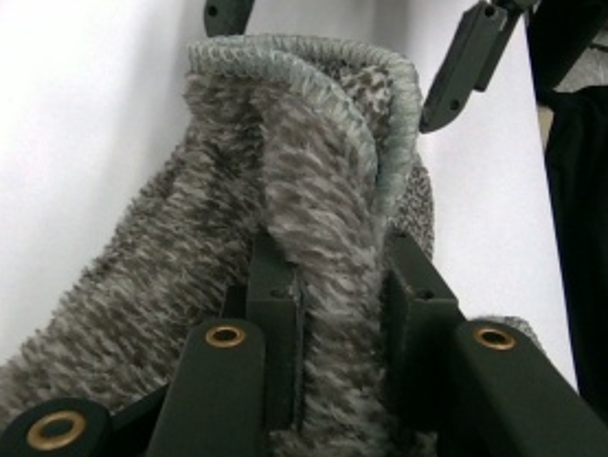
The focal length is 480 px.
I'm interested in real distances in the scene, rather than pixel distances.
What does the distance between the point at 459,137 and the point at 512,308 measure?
75 mm

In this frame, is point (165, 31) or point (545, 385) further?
point (165, 31)

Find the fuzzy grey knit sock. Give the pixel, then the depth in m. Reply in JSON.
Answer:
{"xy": [306, 218], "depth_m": 0.084}

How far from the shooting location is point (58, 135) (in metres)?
0.171

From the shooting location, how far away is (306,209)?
84 mm

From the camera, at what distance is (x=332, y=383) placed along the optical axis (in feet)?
0.263

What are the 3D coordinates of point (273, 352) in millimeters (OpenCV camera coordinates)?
(-5, 20, 78)

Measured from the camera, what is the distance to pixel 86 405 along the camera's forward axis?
0.060m

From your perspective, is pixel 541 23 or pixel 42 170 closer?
pixel 42 170

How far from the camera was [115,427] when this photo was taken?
0.206ft

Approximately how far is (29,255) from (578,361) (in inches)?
10.78

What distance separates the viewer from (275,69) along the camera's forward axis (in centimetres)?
9.0

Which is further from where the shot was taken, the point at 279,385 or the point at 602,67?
the point at 602,67

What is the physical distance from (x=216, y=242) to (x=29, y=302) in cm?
8.3

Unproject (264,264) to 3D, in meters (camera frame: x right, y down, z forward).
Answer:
(-0.007, 0.007, 0.086)

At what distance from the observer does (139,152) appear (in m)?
0.175

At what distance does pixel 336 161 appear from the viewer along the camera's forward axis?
85 mm

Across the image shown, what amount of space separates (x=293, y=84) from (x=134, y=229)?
5.7 cm
